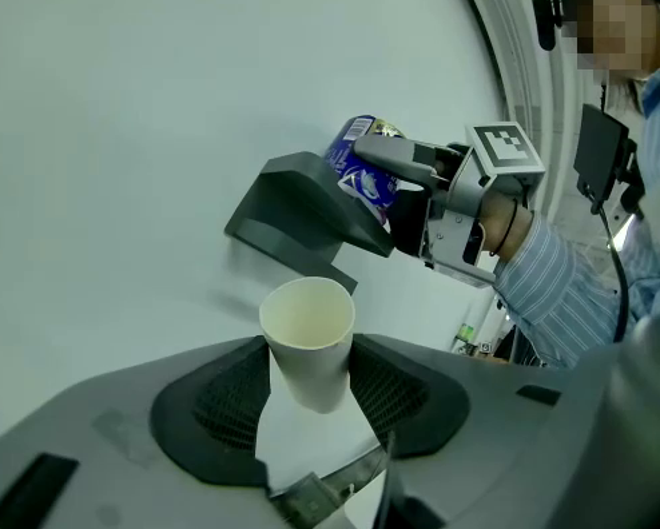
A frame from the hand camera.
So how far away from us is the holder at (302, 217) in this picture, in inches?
around 10.1 inches
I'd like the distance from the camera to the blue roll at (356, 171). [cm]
around 18.1 centimeters
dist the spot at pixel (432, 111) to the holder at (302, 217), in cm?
around 44.0 centimeters
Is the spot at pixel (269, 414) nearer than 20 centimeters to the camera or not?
nope
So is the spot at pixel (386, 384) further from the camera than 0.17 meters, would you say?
nope
